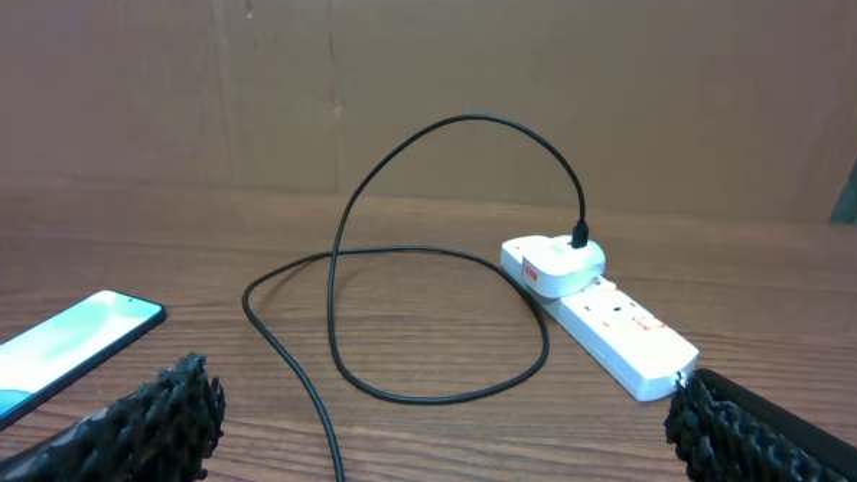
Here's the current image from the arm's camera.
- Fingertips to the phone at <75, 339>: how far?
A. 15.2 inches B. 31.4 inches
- A
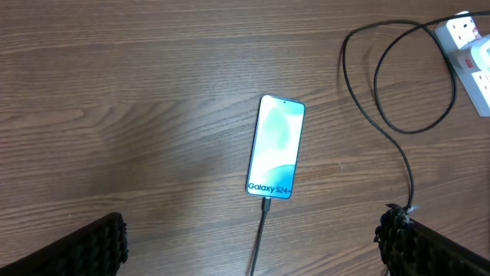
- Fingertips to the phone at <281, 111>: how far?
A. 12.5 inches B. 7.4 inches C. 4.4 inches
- A
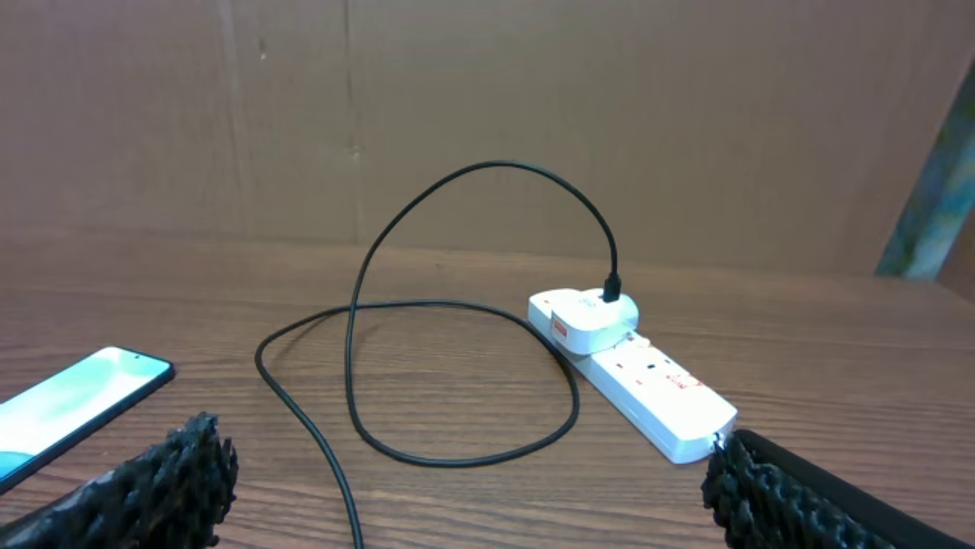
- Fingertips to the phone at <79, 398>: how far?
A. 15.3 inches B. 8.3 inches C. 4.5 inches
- A
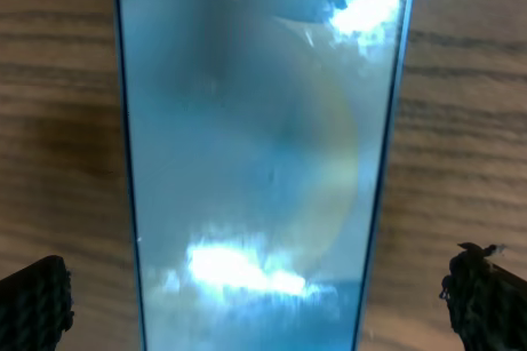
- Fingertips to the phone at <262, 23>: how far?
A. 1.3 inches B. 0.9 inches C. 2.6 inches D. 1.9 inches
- C
